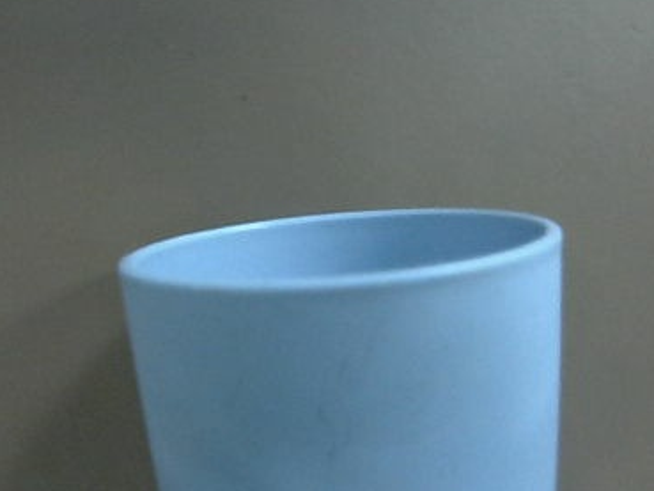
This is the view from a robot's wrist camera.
I want to know how far the point at (54, 137) is from the camera. Reply in plain English. Answer: It's about 17.8 cm away.
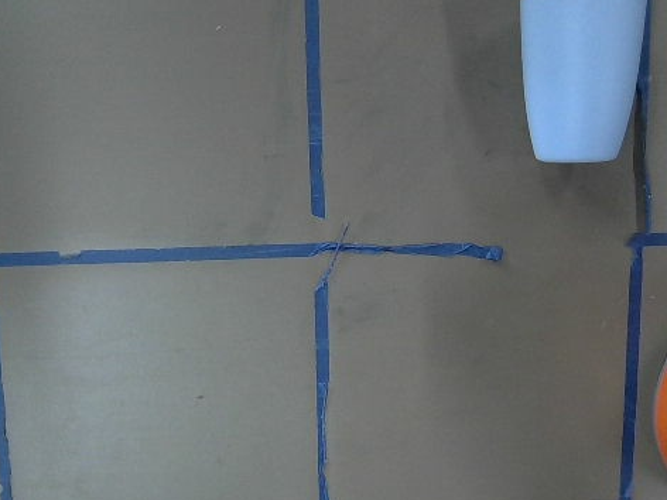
I want to know how far the point at (325, 335) is from the camera. Reply in plain English. Answer: It's about 48.7 cm away.
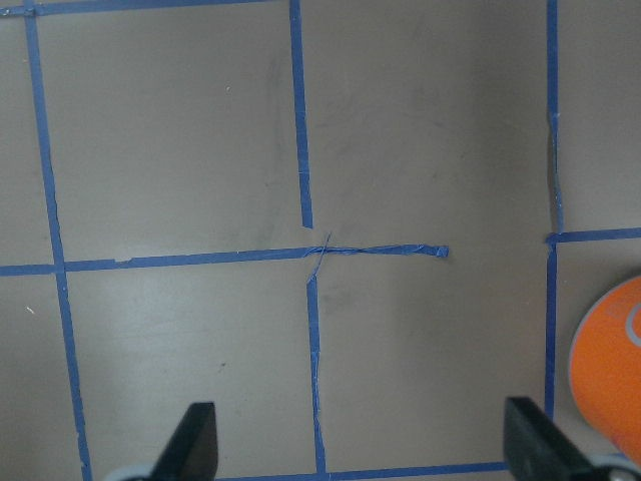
I want to know how far the point at (496, 158) is from the camera. Reply in plain English. Answer: It's about 44.0 cm away.
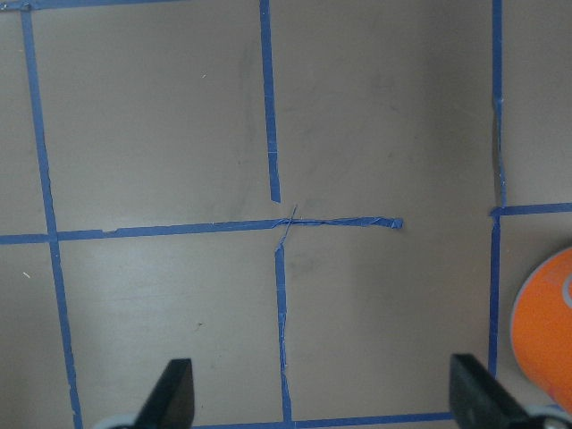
I want to know how far the point at (146, 234) is from the camera. Reply in plain English. Answer: It's about 44.8 cm away.
